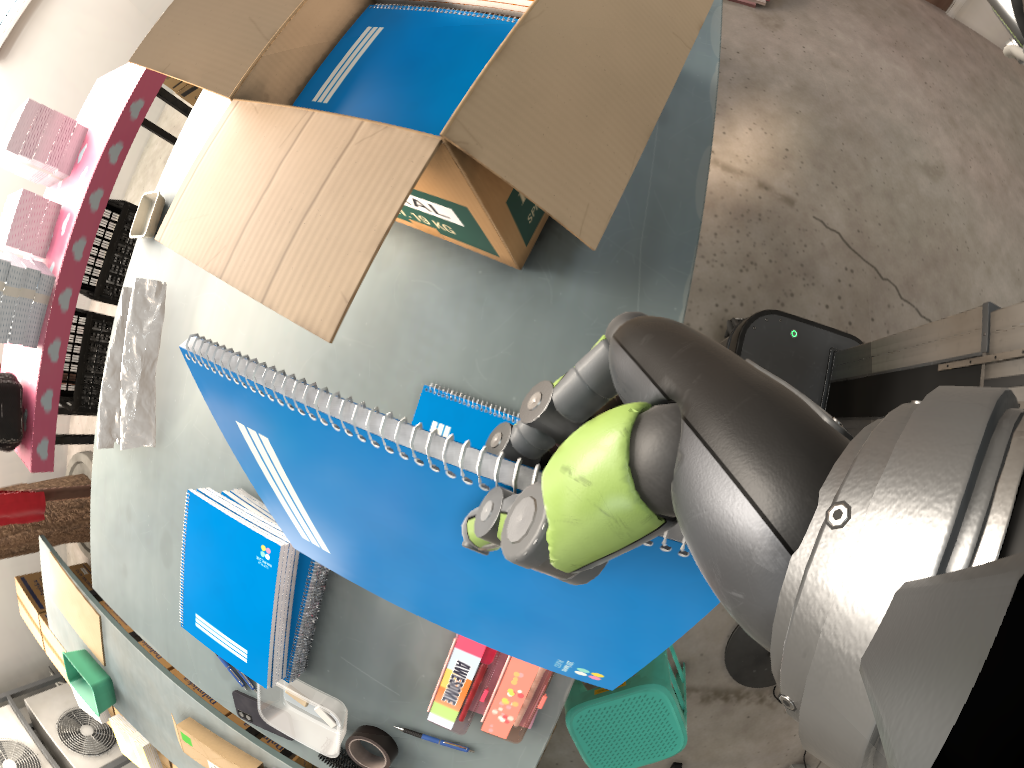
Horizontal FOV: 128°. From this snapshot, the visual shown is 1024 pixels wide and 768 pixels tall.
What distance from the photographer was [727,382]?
8.1 cm

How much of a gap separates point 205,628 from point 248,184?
69.8 cm

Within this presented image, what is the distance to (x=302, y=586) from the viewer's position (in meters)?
0.598

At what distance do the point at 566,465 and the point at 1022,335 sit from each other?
0.725 m

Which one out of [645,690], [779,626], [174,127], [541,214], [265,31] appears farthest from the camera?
[174,127]

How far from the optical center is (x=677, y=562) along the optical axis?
13.9 centimetres

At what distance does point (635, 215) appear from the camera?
23.44 inches

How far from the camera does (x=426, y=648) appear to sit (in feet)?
1.993

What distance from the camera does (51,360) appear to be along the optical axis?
95.4 centimetres

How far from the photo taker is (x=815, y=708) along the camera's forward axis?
0.125ft

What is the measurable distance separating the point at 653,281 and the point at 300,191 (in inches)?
17.58

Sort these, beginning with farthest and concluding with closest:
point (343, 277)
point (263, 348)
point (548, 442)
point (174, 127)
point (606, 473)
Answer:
point (174, 127), point (263, 348), point (343, 277), point (548, 442), point (606, 473)

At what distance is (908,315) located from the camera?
3.745 feet

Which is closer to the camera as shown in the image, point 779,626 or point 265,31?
point 779,626

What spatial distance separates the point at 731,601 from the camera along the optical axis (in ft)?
0.210

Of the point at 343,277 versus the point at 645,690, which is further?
the point at 645,690

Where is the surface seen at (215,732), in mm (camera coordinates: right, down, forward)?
(-690, 811, 686)

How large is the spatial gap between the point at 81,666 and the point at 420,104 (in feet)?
5.448

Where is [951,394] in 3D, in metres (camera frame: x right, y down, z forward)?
(0.061, 0.001, 0.043)

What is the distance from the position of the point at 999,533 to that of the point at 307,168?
0.424 m

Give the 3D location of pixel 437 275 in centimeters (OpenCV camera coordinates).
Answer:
(-10.8, -15.7, 64.4)

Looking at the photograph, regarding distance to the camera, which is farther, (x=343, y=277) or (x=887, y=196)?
(x=887, y=196)

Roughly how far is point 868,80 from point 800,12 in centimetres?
43.9
